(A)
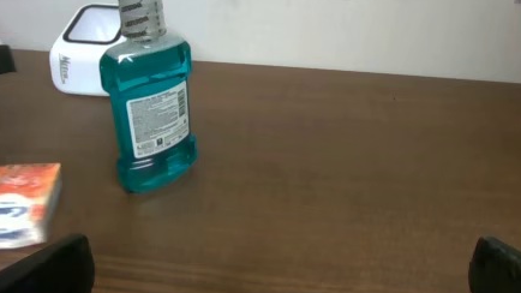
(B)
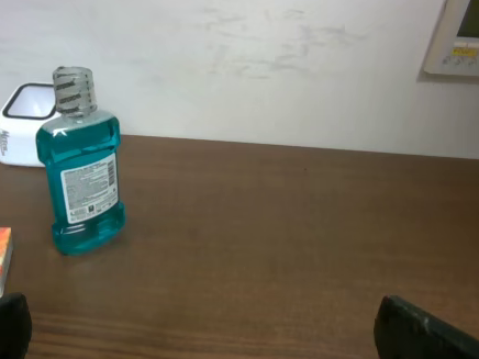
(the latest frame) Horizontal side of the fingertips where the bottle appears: left
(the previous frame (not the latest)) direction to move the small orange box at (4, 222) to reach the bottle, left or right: right
